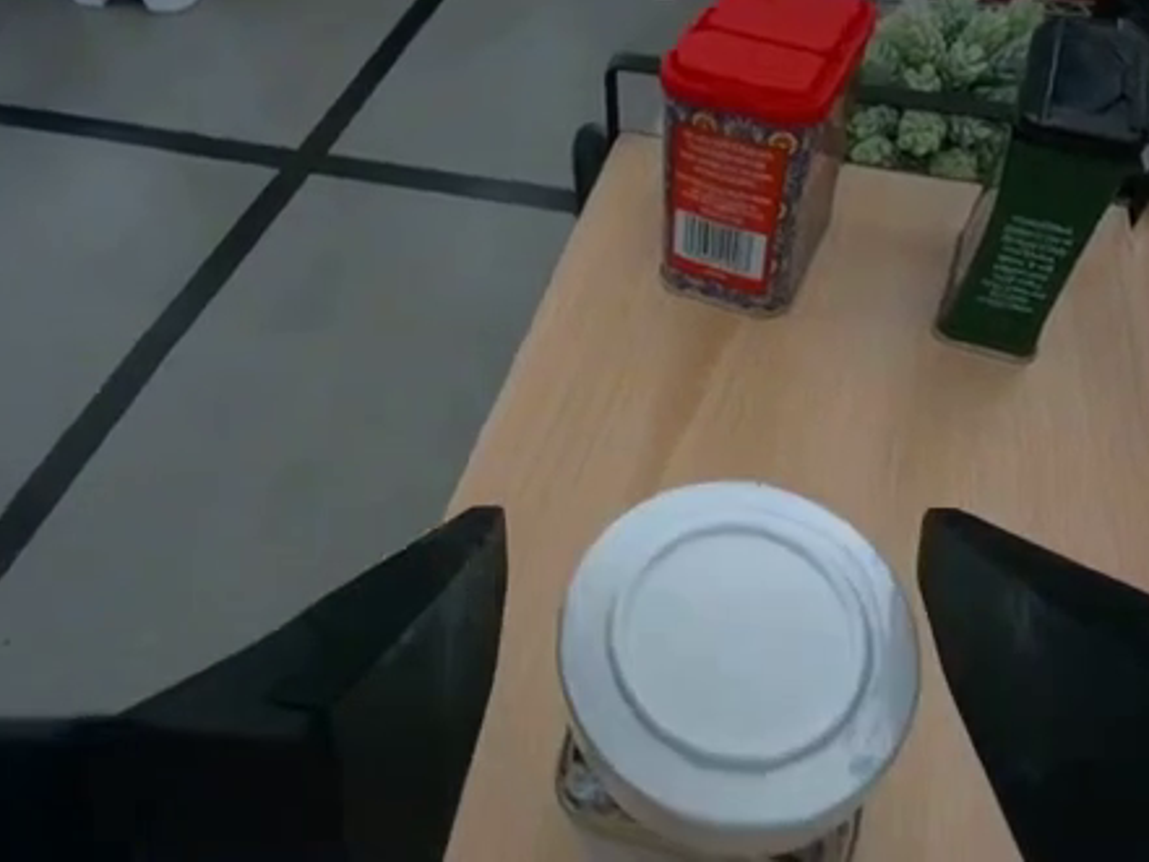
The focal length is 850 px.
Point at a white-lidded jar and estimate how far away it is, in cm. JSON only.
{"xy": [738, 649], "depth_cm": 9.9}
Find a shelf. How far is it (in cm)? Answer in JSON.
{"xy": [845, 420], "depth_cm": 25.6}
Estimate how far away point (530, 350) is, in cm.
27.4
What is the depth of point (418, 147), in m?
1.796
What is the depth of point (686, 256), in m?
0.276
